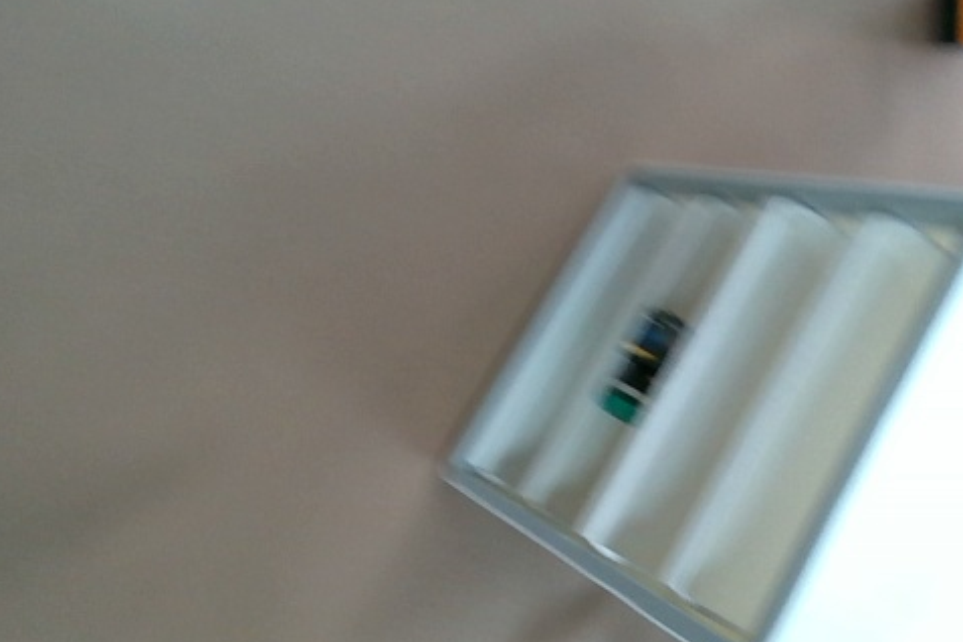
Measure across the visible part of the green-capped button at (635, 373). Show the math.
True span ≈ 7.9 cm
Opposite edges: (613, 414), (669, 314)
Span in pixels = √((669 - 613)² + (414 - 314)²) = 115 px
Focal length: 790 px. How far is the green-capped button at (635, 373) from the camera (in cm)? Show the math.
Distance from the camera = focal length × true span / span in pixels = 790 × 7.9 / 115 = 54.3 cm
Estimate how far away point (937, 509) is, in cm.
48.1
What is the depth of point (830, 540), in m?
0.41
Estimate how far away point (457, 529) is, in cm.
62.3
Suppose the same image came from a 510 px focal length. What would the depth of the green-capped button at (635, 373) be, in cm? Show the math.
Distance from the camera = focal length × true span / span in pixels = 510 × 7.9 / 115 = 35.0 cm
